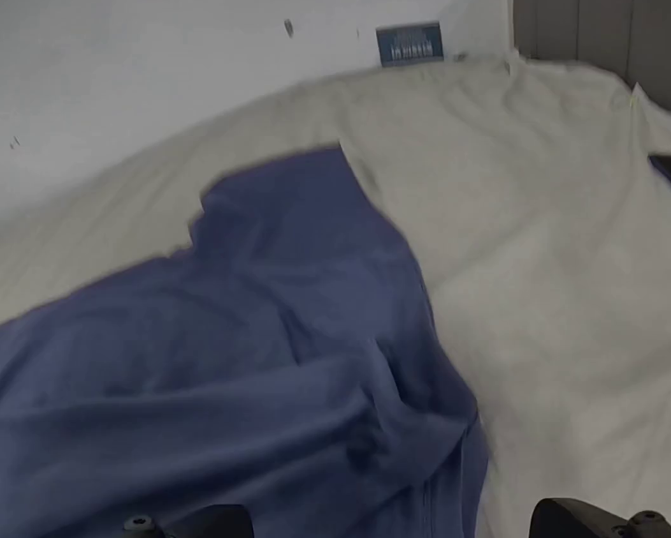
Report the point-to-point distance between the spot at pixel (x=365, y=215) and the spot at pixel (x=505, y=228). Give it in meters. Roughly is fine. Number only.
=> 0.12
Can you tell me whether the spot at pixel (x=355, y=274) or the spot at pixel (x=475, y=61) is closer to the camera?
=> spot at pixel (x=355, y=274)
How much extra depth does the spot at pixel (x=365, y=215) have over the spot at pixel (x=554, y=460)? Give it in meters. Roughly is fine. Number only.
=> 0.17
does the spot at pixel (x=316, y=85) exceed 1 meter in distance from the camera
Write 1 for yes and 0 for no.
=> 0
Camera-to-spot at pixel (x=505, y=228) range? Give it in meters. Roughly is fine. Number only.
=> 0.26
